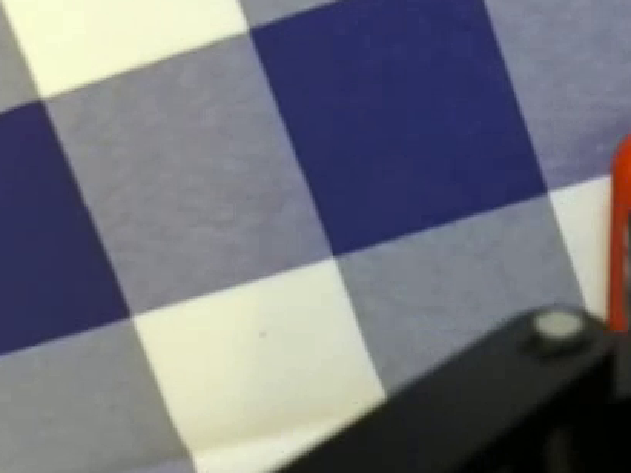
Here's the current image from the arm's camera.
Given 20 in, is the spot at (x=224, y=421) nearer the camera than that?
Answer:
Yes.
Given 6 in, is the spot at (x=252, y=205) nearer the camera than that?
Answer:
No.
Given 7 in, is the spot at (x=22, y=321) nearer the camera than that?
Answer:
No.
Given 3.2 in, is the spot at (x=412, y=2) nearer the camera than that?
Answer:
No.
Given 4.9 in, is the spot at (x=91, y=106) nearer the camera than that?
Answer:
No.
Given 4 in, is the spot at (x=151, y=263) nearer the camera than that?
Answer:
No.
